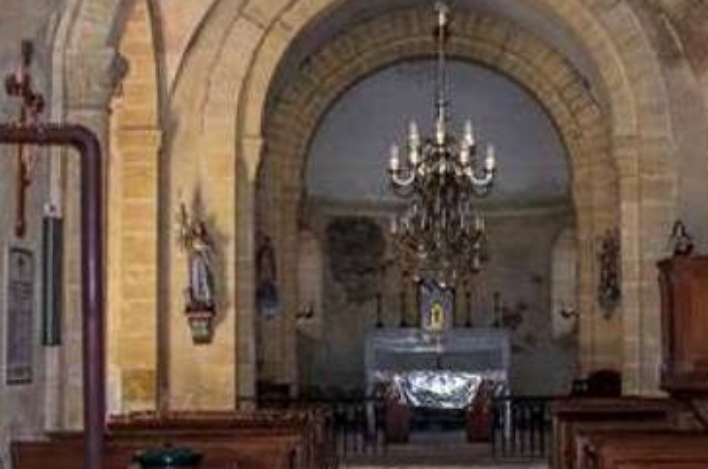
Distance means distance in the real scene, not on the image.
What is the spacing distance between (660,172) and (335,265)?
333 inches

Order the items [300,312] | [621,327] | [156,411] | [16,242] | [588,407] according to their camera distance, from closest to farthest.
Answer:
1. [16,242]
2. [588,407]
3. [156,411]
4. [621,327]
5. [300,312]

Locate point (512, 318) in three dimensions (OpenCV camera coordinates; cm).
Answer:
(247, 130, 2471)

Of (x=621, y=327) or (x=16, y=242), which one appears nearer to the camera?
(x=16, y=242)

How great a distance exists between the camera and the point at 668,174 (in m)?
17.4

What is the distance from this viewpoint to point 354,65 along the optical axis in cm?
2213

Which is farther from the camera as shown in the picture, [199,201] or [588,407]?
[199,201]

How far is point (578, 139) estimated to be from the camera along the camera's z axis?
21.5 metres

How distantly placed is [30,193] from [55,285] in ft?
2.52

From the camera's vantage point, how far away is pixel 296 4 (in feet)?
59.2

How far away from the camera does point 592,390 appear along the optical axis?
19.1 metres

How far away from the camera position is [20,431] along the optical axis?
11021 mm

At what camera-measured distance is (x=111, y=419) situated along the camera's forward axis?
1304 centimetres

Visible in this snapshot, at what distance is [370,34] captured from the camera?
21938 millimetres

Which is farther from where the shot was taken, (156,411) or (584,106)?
(584,106)

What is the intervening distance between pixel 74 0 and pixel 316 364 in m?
13.5

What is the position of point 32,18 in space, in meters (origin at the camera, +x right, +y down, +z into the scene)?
(-2.22, -1.50, 11.21)

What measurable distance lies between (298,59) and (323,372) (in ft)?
18.5

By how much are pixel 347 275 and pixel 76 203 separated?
42.2 ft

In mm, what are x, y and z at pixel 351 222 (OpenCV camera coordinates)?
(-41, -183, 25008)

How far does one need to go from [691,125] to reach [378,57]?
20.1 feet

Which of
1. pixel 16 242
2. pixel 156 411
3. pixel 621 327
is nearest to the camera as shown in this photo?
pixel 16 242

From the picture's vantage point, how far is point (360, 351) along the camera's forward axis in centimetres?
2487
